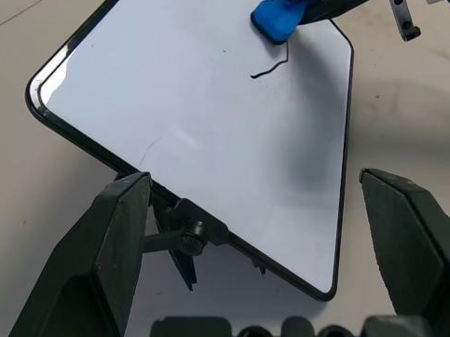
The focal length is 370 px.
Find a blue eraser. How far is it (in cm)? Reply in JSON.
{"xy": [277, 18], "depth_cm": 29.2}
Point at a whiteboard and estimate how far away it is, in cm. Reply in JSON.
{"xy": [156, 84], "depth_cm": 20.2}
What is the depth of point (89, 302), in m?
0.080
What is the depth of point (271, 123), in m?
0.262
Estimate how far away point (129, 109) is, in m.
0.185
